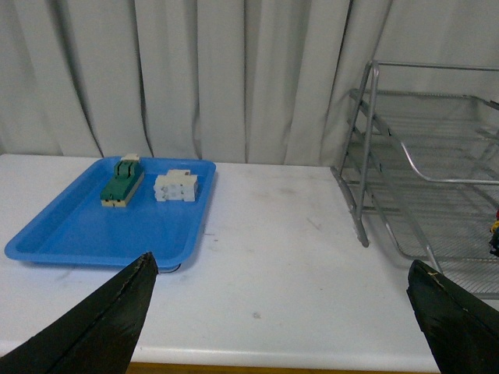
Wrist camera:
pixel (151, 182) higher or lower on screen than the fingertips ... higher
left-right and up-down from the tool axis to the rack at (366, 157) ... 17.7 cm right, then 12.8 cm down
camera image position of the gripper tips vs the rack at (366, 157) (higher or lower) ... lower
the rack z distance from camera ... 49.0 cm
